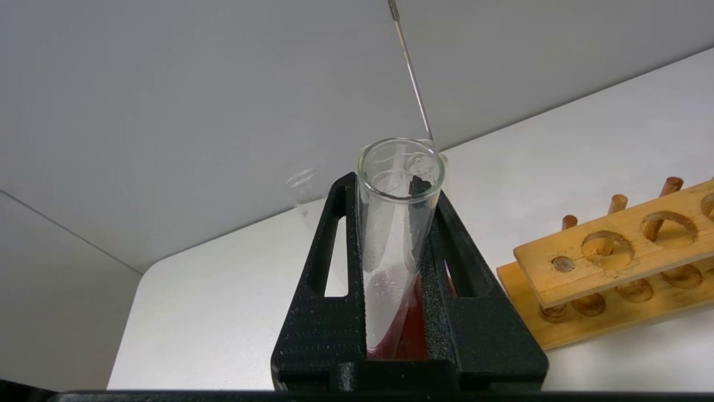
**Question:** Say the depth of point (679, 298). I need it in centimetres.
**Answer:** 22.0 cm

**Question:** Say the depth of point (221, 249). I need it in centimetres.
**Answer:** 42.4 cm

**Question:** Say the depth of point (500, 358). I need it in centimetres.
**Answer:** 6.6 cm

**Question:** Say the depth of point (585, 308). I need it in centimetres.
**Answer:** 23.5 cm

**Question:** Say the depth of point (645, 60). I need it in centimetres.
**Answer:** 34.5 cm

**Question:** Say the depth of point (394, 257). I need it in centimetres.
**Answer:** 10.8 cm

